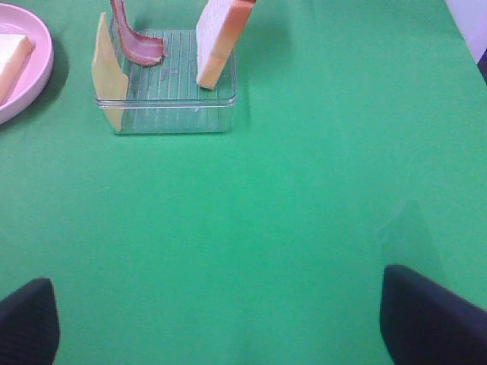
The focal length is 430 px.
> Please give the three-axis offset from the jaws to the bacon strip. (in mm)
73mm left, 45mm up and 426mm forward
